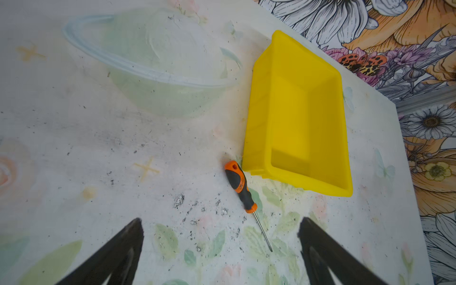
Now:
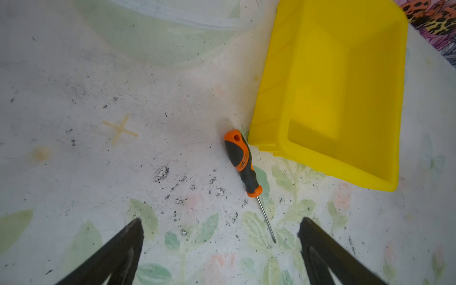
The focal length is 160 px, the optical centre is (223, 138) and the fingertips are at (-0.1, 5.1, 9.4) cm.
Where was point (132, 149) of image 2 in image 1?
[156, 183]
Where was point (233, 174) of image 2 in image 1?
[233, 195]
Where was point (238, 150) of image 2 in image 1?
[236, 176]
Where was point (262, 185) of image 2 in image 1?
[257, 203]
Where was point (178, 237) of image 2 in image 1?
[194, 253]
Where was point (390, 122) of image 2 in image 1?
[341, 146]
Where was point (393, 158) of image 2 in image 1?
[346, 171]
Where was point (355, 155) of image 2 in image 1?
[323, 171]
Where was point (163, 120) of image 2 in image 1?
[177, 158]
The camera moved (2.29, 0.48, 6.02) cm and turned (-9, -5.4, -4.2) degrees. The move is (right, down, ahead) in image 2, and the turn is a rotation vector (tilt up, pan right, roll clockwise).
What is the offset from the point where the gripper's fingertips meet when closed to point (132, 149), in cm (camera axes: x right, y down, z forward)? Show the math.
In image 1: (156, 183)
Lens distortion: small
Corrected for the turn = (156, 183) rotated by (9, 5.4, 4.2) degrees = (173, 152)
Shift in x = 173 - 132 = 41 px
Pixels from centre = 173 - 223 = -50 px
Depth = (focal length * move right - pixels from centre * move ahead) / shift = (160 * 2.29 - (-50) * 6.02) / 41 = (366.4 - (-301)) / 41 = 667.4 / 41 = 16.3 cm
Right of the camera = (x - centre x) * depth / focal length = (132 - 223) * 16.3 / 160 = -9.3 cm
Down from the camera = (y - centre y) * depth / focal length = (149 - 138) * 16.3 / 160 = 1.1 cm
From the fingertips = (right, down, depth) - fingertips = (-9.3, 1.1, 16.3) - (-0.1, 5.1, 9.4) = (-9.2, -4.0, 6.9) cm
Between the fingers? no
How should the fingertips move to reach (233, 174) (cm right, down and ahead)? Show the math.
In image 1: (233, 195)
Lens distortion: small, but non-square pixels can throw off triangulation
Estimated depth: about 20.1 cm
Right of the camera: about 1.4 cm
Down from the camera: about 4.3 cm
From the fingertips = (right, down, depth) - fingertips = (1.4, 4.3, 20.1) - (-0.1, 5.1, 9.4) = (1.5, -0.8, 10.7) cm
Between the fingers? no
